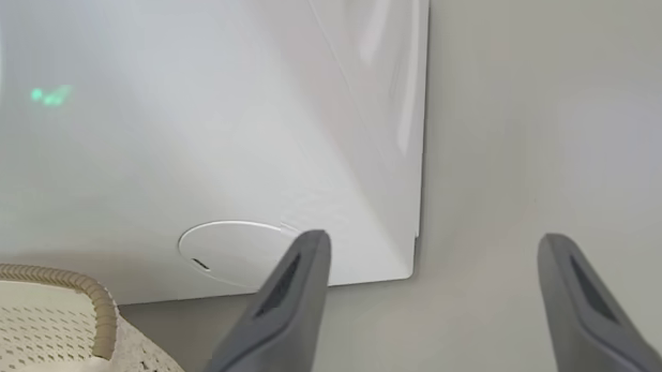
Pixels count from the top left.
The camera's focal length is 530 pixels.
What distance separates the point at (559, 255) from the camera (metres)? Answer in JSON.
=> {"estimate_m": 0.095}
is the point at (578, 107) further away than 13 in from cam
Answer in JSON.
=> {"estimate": true}
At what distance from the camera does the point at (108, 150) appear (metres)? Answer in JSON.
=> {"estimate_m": 0.303}
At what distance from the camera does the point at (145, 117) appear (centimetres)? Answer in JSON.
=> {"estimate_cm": 27.7}
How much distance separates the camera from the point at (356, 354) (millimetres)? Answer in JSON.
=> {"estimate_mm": 394}
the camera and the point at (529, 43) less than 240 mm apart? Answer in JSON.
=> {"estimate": false}
